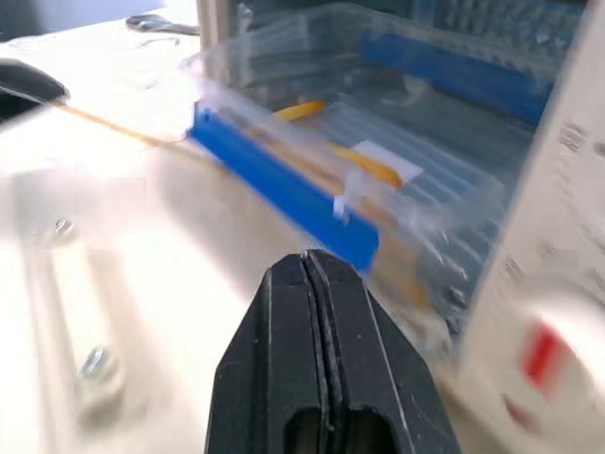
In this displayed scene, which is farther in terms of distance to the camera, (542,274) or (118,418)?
(118,418)

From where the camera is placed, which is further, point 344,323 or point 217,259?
point 217,259

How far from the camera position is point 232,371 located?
0.205 ft

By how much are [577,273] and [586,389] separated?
36 millimetres

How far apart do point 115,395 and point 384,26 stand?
328mm

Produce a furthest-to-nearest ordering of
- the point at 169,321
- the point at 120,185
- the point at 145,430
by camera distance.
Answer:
the point at 120,185, the point at 169,321, the point at 145,430

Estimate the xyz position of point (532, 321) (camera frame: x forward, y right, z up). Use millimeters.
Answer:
(150, 76, -32)

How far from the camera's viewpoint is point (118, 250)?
28.4 cm

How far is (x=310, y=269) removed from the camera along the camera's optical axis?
82 mm

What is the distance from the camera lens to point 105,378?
0.685 feet

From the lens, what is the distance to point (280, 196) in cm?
24.6

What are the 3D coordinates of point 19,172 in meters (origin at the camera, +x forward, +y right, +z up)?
(0.359, -0.236, 0.046)

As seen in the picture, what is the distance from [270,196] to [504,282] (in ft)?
0.442

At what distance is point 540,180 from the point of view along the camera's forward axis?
0.141 m

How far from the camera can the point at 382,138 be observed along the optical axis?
337 millimetres

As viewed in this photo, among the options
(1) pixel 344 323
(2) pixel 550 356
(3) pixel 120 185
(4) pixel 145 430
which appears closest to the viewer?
(1) pixel 344 323

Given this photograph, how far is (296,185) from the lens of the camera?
23.8cm

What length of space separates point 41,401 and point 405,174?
0.242 meters

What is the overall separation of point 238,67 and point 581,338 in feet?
0.887

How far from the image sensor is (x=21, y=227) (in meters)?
0.300

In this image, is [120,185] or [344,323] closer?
[344,323]

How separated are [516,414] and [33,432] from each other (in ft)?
0.649

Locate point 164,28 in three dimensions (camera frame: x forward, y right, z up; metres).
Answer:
(0.686, -0.216, 0.311)
